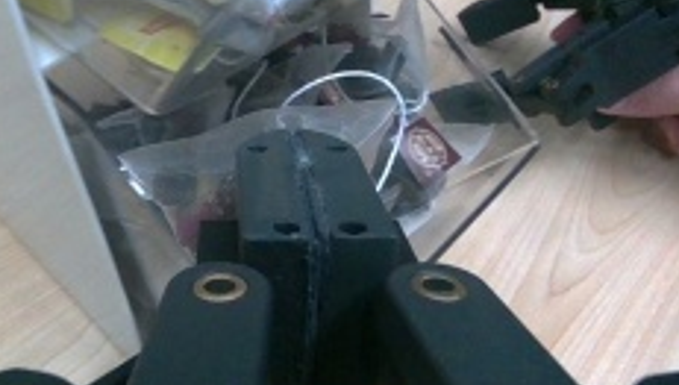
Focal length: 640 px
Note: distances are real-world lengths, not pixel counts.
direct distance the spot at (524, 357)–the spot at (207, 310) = 0.032 metres
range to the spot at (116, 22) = 0.150 metres
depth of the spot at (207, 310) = 0.069 metres
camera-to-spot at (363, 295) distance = 0.084 metres
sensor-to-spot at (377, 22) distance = 0.226 metres
